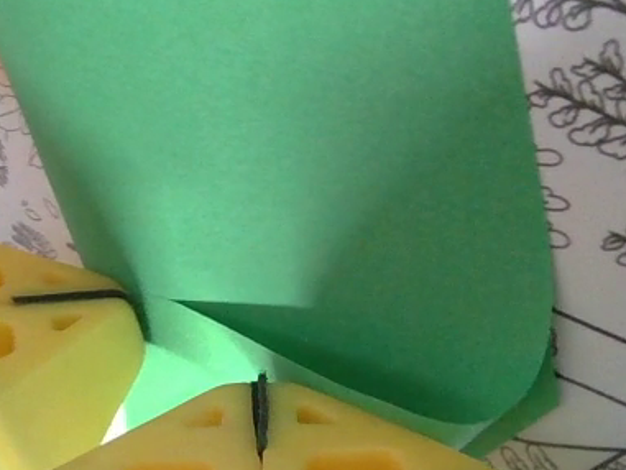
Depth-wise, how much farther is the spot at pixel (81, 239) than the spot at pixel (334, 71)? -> roughly 5.4 cm
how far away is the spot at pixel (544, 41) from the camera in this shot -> roughly 6.1 cm
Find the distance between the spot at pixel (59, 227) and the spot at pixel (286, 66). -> roughly 8.0 cm
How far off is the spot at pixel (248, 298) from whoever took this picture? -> roughly 10.5 cm
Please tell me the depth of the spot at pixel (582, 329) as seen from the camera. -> roughly 7.2 cm
